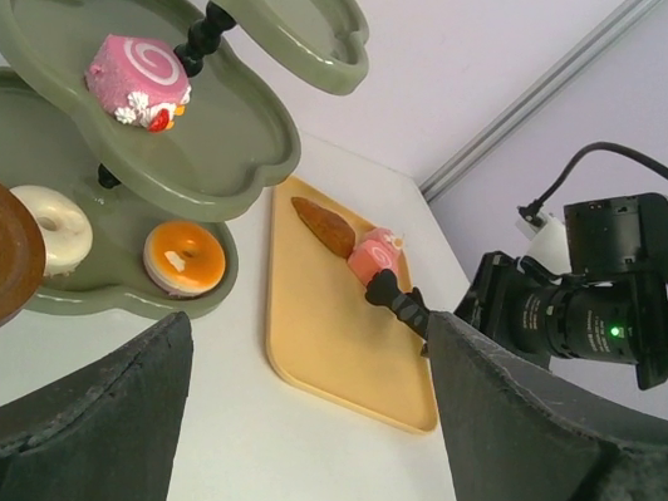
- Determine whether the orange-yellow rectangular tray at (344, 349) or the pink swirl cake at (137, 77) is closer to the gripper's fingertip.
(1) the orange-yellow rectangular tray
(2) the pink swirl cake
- 2
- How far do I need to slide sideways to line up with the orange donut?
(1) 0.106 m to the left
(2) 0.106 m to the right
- 1
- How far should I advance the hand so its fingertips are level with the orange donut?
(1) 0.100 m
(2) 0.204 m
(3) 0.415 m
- 2
